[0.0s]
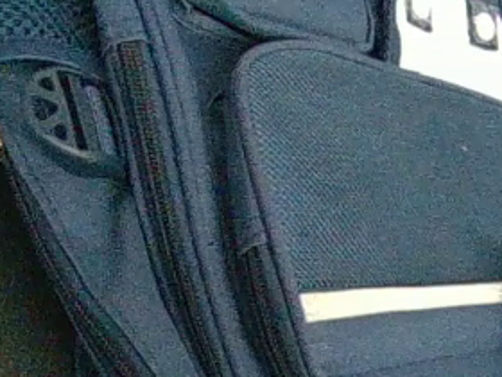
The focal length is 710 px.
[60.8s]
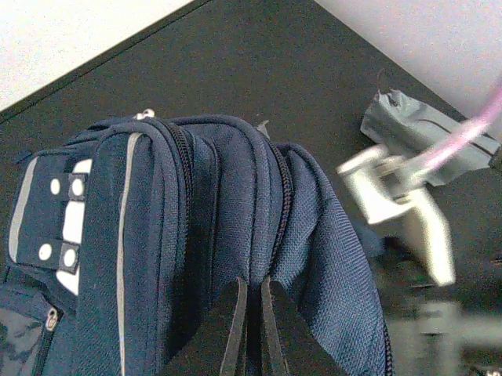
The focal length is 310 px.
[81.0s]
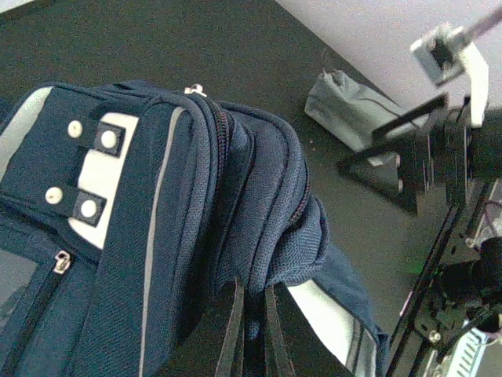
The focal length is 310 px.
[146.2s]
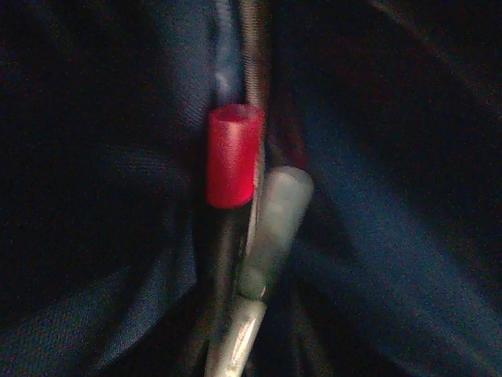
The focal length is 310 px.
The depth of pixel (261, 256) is 100 millimeters.
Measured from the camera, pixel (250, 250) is 101 millimeters away.
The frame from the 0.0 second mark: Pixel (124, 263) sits 211 millimeters from the camera.
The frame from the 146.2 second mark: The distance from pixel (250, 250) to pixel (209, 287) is 19 millimeters.
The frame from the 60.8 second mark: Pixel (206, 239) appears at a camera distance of 105 millimeters.
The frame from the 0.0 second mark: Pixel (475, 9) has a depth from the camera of 391 millimeters.
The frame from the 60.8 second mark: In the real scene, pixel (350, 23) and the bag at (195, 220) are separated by 671 millimeters, point to point.
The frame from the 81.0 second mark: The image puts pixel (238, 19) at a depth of 564 millimeters.
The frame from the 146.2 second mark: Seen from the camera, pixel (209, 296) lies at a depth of 87 millimeters.
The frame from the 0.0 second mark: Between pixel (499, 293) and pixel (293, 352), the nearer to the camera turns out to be pixel (293, 352).
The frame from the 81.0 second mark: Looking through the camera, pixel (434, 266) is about 484 millimeters away.
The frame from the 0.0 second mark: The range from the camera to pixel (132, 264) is 213 millimeters.
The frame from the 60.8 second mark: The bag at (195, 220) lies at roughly 108 millimeters from the camera.
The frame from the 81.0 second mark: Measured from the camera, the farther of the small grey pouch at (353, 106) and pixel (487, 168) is the small grey pouch at (353, 106).
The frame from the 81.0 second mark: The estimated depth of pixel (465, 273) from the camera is 423 millimeters.
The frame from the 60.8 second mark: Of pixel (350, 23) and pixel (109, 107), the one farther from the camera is pixel (350, 23).
